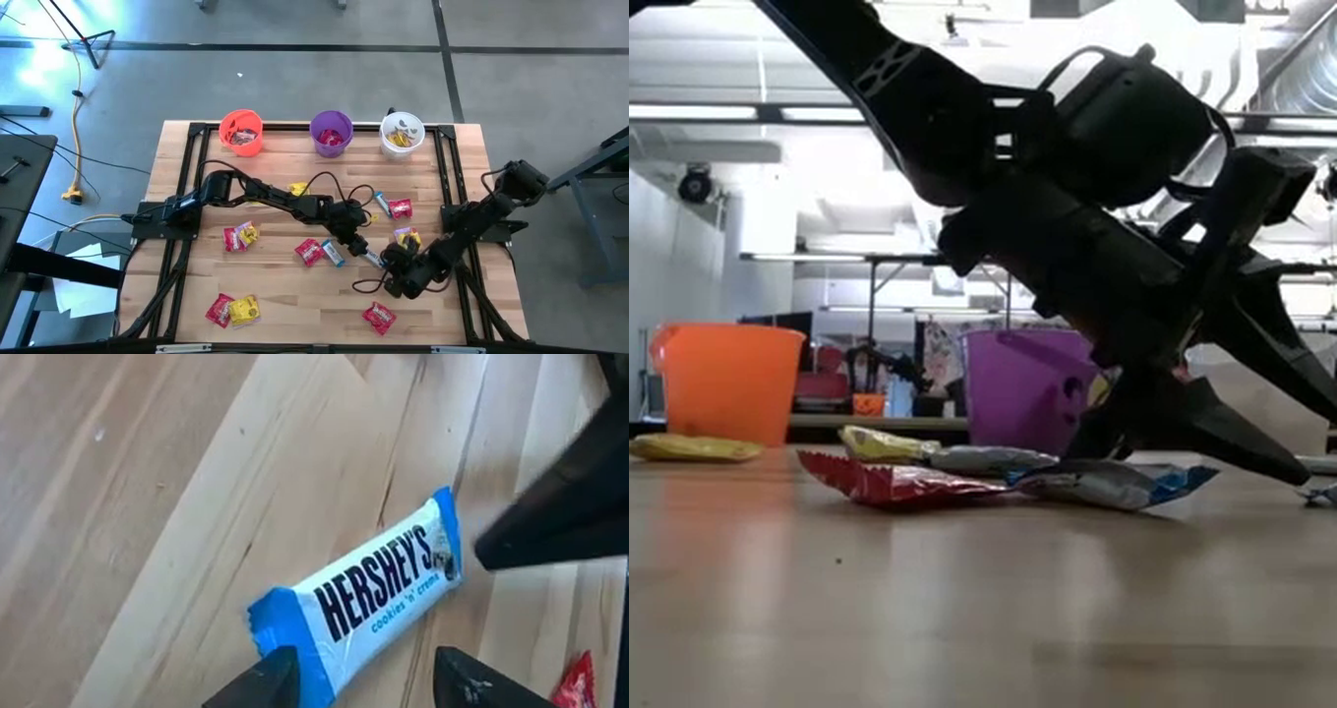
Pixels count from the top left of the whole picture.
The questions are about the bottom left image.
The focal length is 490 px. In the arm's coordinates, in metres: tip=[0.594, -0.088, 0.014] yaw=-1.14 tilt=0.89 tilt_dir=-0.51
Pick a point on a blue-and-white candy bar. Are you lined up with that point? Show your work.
Blue-and-white candy bar: at (361, 606)
Where the gripper would land if it went straight down: (320, 670)
Gap right in the picture ≈ 0.014 m
Gap up in the picture ≈ 0.017 m
Picture right, in the arm's axes = (cos(yaw), sin(yaw)) = (cos(-1.14), sin(-1.14)) = (0.418, -0.909)
Picture up, in the arm's axes = (-sin(yaw), cos(yaw)) = (0.909, 0.418)
Move = gap right × picture right + gap up × picture up = 0.014 × (0.418, -0.909) + 0.017 × (0.909, 0.418) = (0.021, -0.006) m
New position = tip + move = (0.594, -0.088) + (0.021, -0.006) = (0.615, -0.094) m
Distance to move = √(0.021² + (-0.006)²) = 0.022 m
Lined up (within 0.02 m)? 0.022 ≥ 0.02, so no
